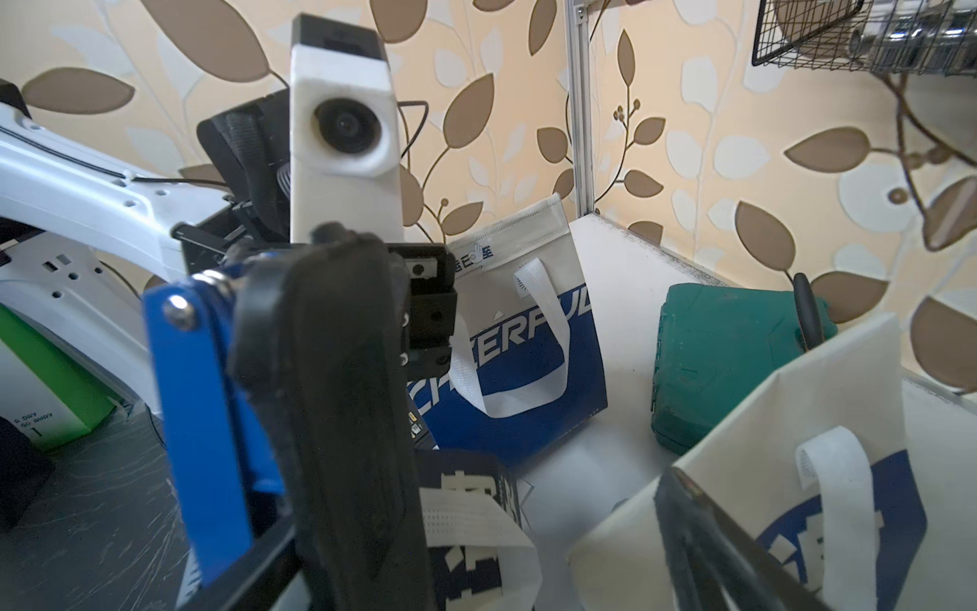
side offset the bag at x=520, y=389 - 0.02 m right
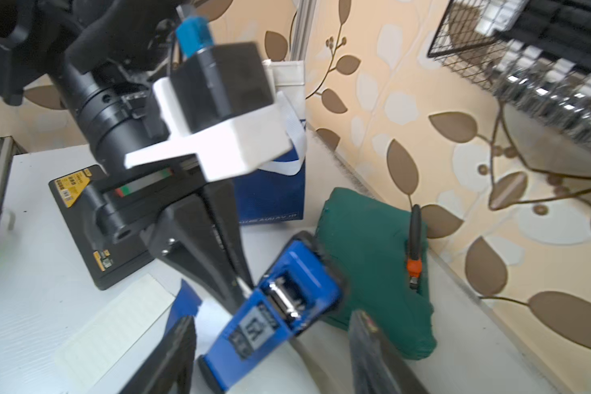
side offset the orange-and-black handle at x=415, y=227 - 0.24 m right
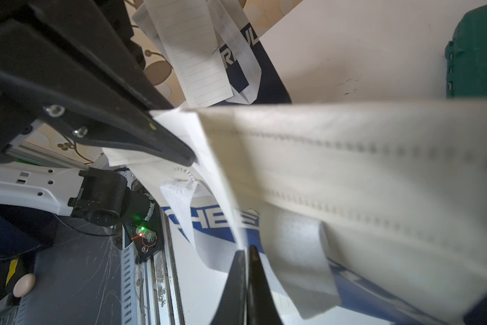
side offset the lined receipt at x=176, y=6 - 0.08 m left
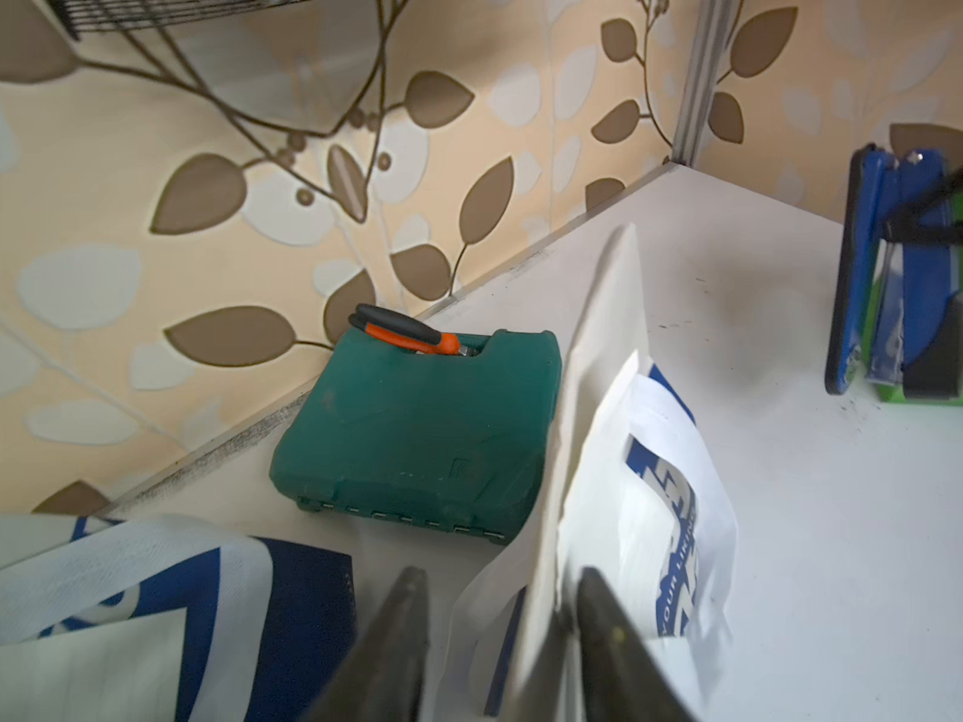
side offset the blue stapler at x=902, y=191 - 0.25 m right
